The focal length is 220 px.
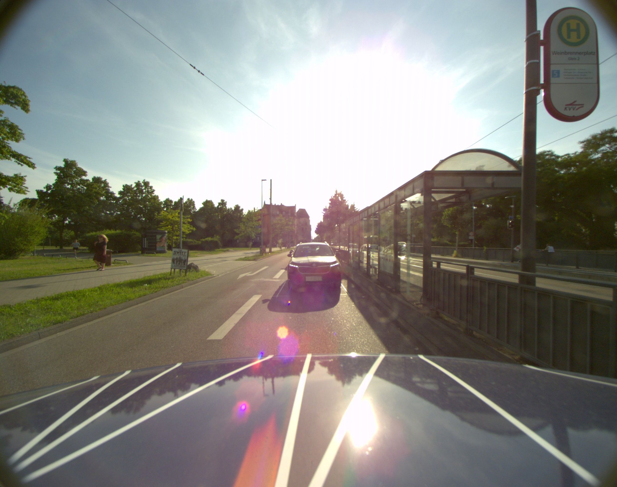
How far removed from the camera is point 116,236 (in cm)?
2501

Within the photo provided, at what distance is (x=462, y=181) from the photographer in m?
3.91

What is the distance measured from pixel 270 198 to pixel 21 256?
24763 millimetres

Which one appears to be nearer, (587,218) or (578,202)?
(578,202)

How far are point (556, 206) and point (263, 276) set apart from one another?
2790 cm

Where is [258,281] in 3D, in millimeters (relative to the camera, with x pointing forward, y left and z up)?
(9429, 2236, -1570)

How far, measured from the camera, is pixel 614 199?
18607 millimetres

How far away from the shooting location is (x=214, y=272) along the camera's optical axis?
12212 millimetres

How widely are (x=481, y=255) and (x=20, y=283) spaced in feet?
87.0

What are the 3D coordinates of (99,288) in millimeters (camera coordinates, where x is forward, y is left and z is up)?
(7388, 7166, -1436)

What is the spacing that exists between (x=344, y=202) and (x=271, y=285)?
13317 millimetres

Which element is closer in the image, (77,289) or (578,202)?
(77,289)

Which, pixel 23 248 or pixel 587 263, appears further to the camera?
pixel 23 248

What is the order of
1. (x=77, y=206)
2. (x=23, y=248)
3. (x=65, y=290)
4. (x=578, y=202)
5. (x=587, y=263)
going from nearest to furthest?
(x=65, y=290), (x=587, y=263), (x=23, y=248), (x=578, y=202), (x=77, y=206)

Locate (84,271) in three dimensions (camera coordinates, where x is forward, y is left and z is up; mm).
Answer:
(10797, 11237, -1290)

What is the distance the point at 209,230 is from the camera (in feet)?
181

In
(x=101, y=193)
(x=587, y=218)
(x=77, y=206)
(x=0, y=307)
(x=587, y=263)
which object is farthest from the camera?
(x=101, y=193)

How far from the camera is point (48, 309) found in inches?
198

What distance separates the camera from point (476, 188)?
12.9ft

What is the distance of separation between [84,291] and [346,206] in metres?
16.6

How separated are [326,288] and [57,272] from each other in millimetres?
13018

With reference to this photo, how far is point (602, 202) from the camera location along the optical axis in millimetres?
21100

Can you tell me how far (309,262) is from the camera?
705 cm
